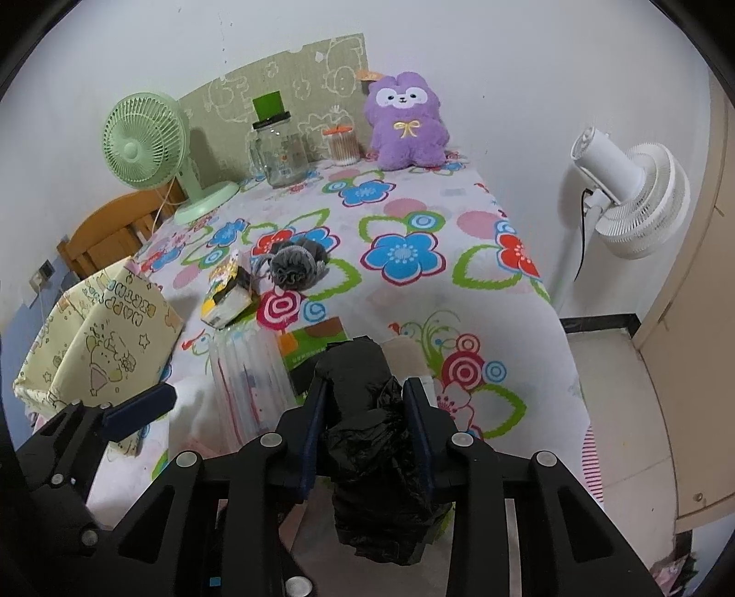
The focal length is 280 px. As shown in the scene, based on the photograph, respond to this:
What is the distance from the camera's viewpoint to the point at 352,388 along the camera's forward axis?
0.11 m

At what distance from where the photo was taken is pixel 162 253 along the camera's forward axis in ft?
1.38

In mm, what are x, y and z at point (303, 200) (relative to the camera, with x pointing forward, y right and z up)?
(412, -96, 180)

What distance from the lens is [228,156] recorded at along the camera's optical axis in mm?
561

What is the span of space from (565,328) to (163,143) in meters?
1.36

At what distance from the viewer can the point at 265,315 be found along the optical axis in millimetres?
246

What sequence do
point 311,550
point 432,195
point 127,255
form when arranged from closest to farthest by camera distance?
point 311,550, point 432,195, point 127,255

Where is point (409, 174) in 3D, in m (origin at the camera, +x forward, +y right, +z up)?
(0.414, 0.072, 0.226)

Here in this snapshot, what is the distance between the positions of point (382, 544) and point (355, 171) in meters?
0.52

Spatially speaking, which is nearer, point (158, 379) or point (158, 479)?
point (158, 479)

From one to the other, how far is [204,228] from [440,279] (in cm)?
42.9

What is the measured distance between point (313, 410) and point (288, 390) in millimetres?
58

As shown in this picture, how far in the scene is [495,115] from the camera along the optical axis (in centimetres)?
44.6

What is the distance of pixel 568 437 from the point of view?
4.99 inches

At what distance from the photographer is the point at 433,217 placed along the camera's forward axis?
0.31 meters

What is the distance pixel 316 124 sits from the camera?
1.671ft

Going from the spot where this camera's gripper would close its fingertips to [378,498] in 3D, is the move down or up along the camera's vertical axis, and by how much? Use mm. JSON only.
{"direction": "down", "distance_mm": 31}

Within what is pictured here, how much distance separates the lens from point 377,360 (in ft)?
0.41

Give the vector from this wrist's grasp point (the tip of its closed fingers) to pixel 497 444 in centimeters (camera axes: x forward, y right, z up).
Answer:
(0.8, 7.5, -3.8)

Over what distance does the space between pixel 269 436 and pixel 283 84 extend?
0.65 meters

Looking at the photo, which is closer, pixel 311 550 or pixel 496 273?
pixel 311 550

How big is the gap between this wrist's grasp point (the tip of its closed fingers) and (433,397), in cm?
4.5

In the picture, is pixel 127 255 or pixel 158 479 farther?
pixel 127 255

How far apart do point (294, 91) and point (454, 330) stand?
589 mm

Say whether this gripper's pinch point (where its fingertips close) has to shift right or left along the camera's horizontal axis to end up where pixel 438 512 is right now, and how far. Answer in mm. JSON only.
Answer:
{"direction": "right", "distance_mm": 27}

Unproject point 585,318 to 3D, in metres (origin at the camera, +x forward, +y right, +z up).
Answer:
(0.881, 0.879, -0.013)

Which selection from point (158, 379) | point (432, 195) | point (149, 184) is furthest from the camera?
point (149, 184)
